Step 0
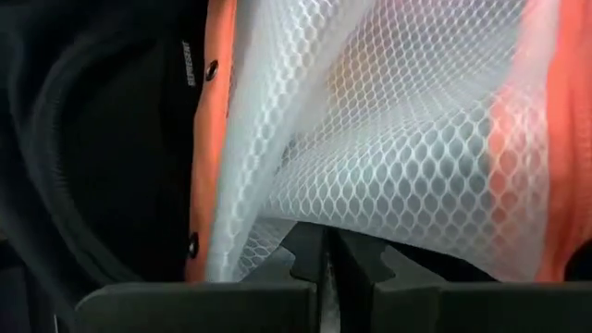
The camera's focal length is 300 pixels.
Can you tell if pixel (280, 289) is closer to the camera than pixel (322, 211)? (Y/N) Y
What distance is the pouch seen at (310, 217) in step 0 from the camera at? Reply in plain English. I'd estimate 3.4 in.
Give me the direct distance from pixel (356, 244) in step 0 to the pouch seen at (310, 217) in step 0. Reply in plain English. Approximately 0.7 in.
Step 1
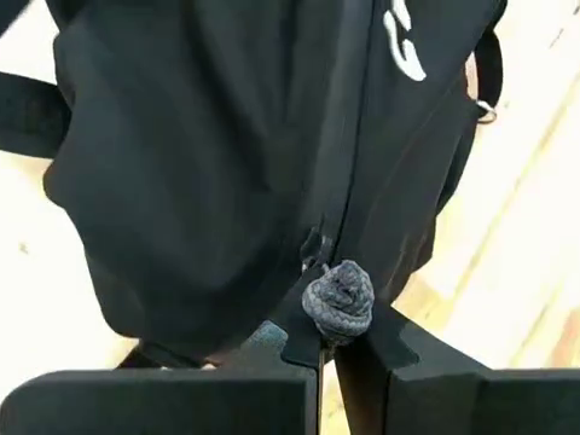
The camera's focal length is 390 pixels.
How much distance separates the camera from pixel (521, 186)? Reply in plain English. Estimated at 14.9 in.
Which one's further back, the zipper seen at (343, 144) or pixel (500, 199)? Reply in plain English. Looks like pixel (500, 199).
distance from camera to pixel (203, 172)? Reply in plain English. 7.0 in from the camera.
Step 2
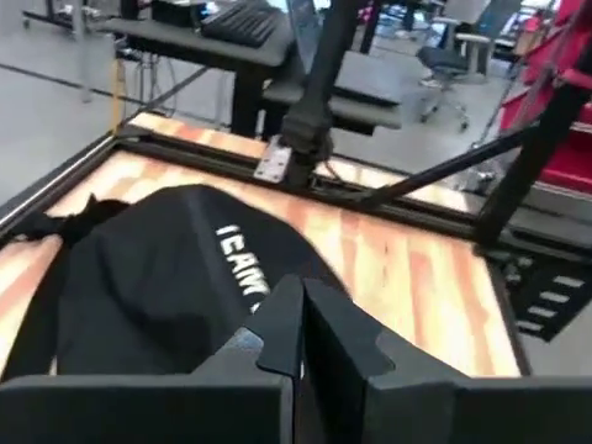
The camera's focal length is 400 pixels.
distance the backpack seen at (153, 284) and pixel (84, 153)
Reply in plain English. About 20.4 in.
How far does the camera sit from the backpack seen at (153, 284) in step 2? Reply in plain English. The backpack seen at (153, 284) in step 2 sits about 15.8 in away.
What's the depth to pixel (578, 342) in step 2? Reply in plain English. Maybe 78.7 in.
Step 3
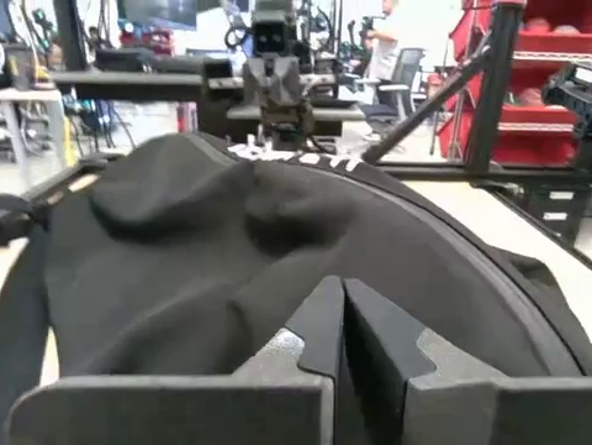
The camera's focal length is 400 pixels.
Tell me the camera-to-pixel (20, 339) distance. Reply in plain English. That's 13.0 in.
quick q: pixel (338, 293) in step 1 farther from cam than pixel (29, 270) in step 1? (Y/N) N
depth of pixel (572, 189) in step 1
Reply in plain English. Somewhere near 15.6 in.
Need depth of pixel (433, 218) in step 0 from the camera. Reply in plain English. Roughly 3.1 in from the viewpoint.
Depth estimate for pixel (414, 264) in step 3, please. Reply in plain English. Pixel (414, 264) in step 3 sits about 6.2 in away.
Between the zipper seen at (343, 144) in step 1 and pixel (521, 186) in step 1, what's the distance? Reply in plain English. That's roughly 12.0 in.
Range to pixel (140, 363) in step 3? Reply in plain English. About 8.7 in from the camera.
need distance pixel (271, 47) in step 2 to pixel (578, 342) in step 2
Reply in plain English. approx 78.3 in
